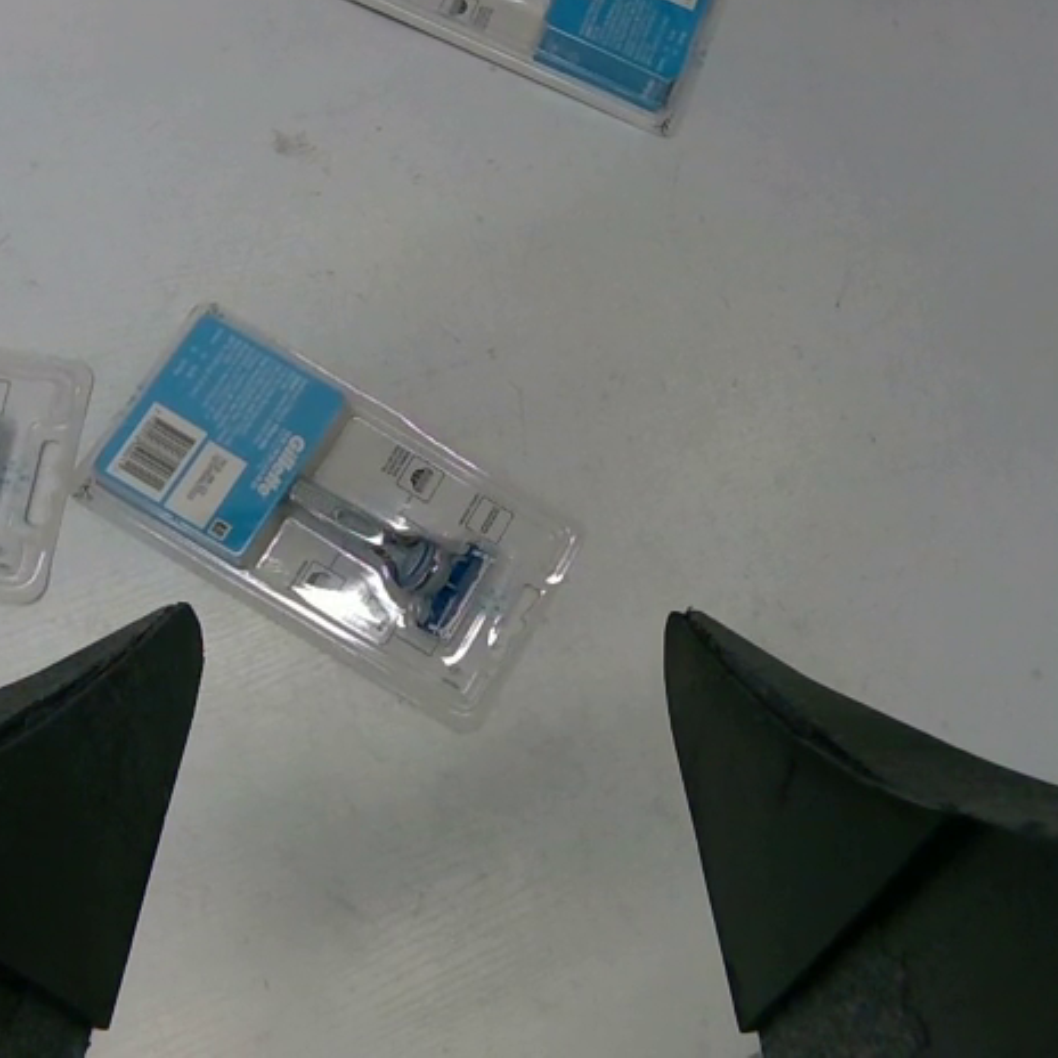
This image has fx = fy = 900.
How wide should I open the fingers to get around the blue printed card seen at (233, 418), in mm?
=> 69mm.
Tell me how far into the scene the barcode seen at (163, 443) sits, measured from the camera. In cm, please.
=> 35.5cm.
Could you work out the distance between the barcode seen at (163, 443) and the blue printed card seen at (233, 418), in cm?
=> 2.9cm.
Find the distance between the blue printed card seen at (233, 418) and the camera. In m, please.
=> 0.360m.
